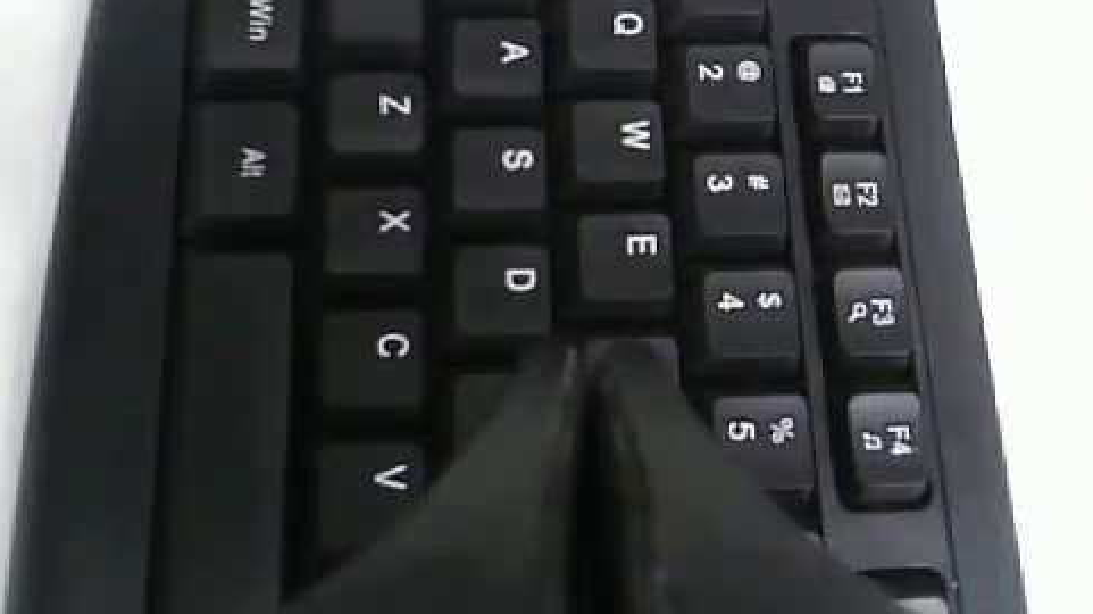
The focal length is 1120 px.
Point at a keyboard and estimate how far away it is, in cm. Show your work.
Position in the image: (444, 94)
Endpoints: (47, 294), (962, 199)
Size in the image = √((962 − 47)² + (294 − 199)²) = 920 px
Physical size ≈ 14.4 cm
Depth = focal length × physical size / size in the image = 1120 × 14.4 / 920 = 17.5 cm
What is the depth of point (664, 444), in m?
0.09
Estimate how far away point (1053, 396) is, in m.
0.20
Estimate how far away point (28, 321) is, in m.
0.18
